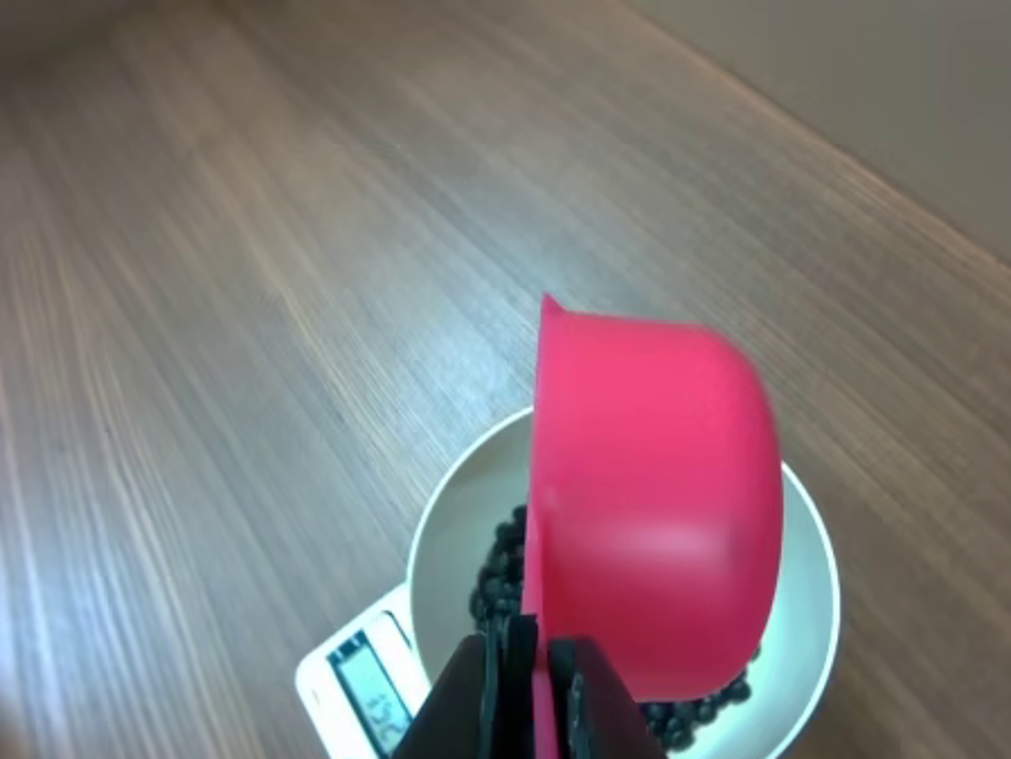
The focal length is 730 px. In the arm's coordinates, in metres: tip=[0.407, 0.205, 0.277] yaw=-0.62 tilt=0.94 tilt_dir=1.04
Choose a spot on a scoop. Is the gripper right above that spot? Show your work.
Scoop: at (654, 519)
Going straight down, the gripper lands at: (531, 672)
Offset right in the image ≈ 0.018 m
Offset up in the image ≈ 0.029 m
Image right, in the arm's axes = (cos(yaw), sin(yaw)) = (cos(-0.62), sin(-0.62)) = (0.814, -0.581)
Image up, in the arm's axes = (-sin(yaw), cos(yaw)) = (0.581, 0.814)
Move = offset right × image right + offset up × image up = 0.018 × (0.814, -0.581) + 0.029 × (0.581, 0.814) = (0.032, 0.013) m
Target = tip + move = (0.407, 0.205) + (0.032, 0.013) = (0.439, 0.218) m
Length of the move = √(0.032² + 0.013²) = 0.035 m
Lined up (within 0.02 m)? 0.035 ≥ 0.02, so no
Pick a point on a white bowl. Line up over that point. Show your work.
White bowl: at (748, 735)
Going straight down, the gripper lands at: (531, 672)
Offset right in the image ≈ 0.057 m
Offset up in the image ≈ 0.009 m (measured parallel to the ground, though from here the point appears below the landing spot)
Image right, in the arm's axes = (cos(yaw), sin(yaw)) = (cos(-0.62), sin(-0.62)) = (0.814, -0.581)
Image up, in the arm's axes = (-sin(yaw), cos(yaw)) = (0.581, 0.814)
Move = offset right × image right + offset up × image up = 0.057 × (0.814, -0.581) + 0.009 × (0.581, 0.814) = (0.052, -0.026) m
Target = tip + move = (0.407, 0.205) + (0.052, -0.026) = (0.459, 0.179) m
Length of the move = √(0.052² + (-0.026)²) = 0.058 m
Lined up before moving (within 0.02 m)? 0.058 ≥ 0.02, so no
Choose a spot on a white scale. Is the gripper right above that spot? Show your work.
White scale: at (363, 685)
Going straight down, the gripper lands at: (531, 672)
Offset right in the image ≈ -0.119 m
Offset up in the image ≈ 0.036 m
Image right, in the arm's axes = (cos(yaw), sin(yaw)) = (cos(-0.62), sin(-0.62)) = (0.814, -0.581)
Image up, in the arm's axes = (-sin(yaw), cos(yaw)) = (0.581, 0.814)
Move = offset right × image right + offset up × image up = -0.119 × (0.814, -0.581) + 0.036 × (0.581, 0.814) = (-0.076, 0.098) m
Target = tip + move = (0.407, 0.205) + (-0.076, 0.098) = (0.331, 0.303) m
Length of the move = √((-0.076)² + 0.098²) = 0.124 m
Lined up (within 0.02 m)? 0.124 ≥ 0.02, so no
